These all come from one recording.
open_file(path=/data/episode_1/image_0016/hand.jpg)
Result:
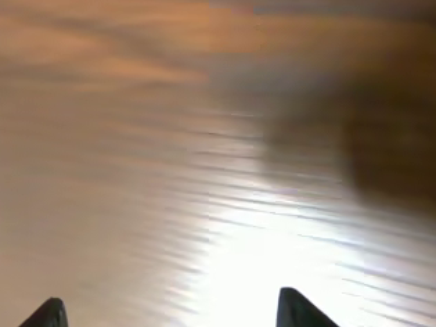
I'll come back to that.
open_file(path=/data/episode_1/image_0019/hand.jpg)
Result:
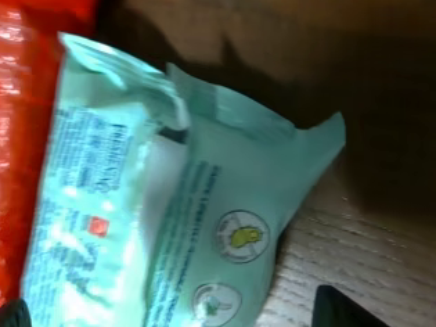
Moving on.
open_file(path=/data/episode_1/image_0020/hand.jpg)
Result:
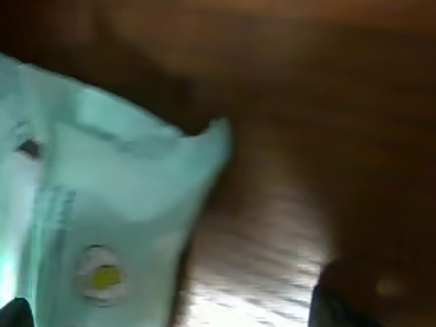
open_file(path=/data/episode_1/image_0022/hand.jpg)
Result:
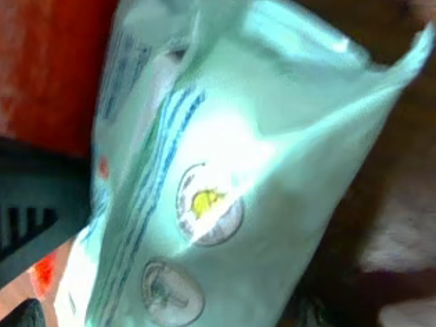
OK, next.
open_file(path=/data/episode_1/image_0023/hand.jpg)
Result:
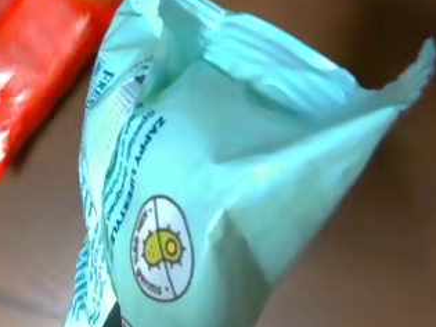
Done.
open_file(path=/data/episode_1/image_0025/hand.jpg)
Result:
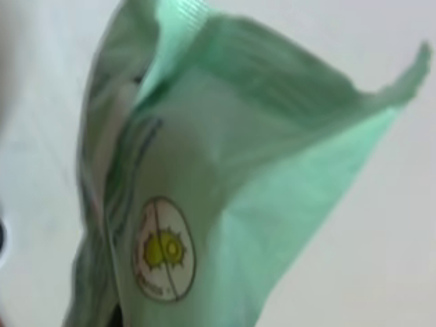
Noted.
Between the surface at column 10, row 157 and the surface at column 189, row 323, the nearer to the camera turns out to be the surface at column 189, row 323.
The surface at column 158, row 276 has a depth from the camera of 6.7 centimetres.
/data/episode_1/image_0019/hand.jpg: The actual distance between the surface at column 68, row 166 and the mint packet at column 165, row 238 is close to 3.7 centimetres.
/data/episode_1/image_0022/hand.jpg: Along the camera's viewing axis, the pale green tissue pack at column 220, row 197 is 7.6 centimetres out.
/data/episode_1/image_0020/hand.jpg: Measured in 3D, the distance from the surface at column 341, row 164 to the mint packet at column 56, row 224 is 6.0 centimetres.
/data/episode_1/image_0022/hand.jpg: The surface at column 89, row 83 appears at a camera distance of 11.6 centimetres.
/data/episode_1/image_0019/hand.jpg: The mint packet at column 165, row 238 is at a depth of 11.1 centimetres.
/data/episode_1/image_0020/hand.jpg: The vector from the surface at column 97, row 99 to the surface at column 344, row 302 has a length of 6.4 centimetres.
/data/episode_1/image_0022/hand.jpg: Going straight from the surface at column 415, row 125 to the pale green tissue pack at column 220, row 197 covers 3.6 centimetres.
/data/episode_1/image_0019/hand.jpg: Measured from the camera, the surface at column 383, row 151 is 12.2 centimetres away.
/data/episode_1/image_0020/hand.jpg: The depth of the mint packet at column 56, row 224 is 9.3 centimetres.
